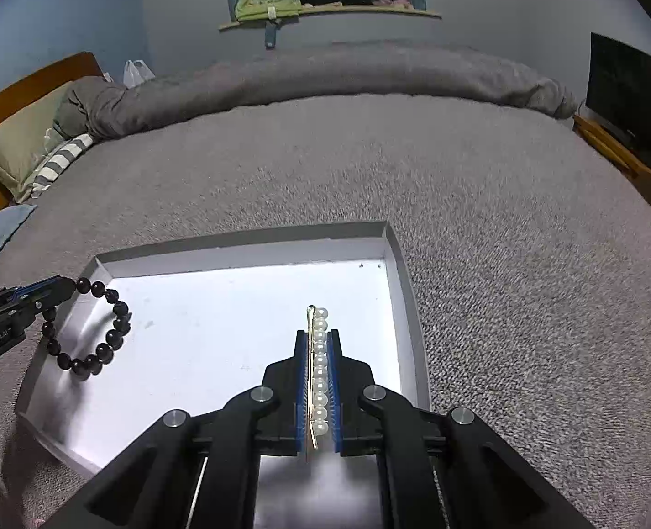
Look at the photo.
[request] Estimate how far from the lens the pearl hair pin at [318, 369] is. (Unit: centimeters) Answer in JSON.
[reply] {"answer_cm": 9.8}
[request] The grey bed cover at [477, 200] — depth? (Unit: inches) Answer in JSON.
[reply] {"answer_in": 10.0}
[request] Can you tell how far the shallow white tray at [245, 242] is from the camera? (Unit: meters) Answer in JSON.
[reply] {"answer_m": 0.205}
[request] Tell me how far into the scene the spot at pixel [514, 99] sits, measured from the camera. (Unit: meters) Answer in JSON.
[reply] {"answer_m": 0.497}
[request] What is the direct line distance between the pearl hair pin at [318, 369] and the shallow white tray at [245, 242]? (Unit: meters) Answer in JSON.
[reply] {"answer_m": 0.134}
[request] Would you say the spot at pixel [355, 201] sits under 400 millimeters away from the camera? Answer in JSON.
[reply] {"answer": true}
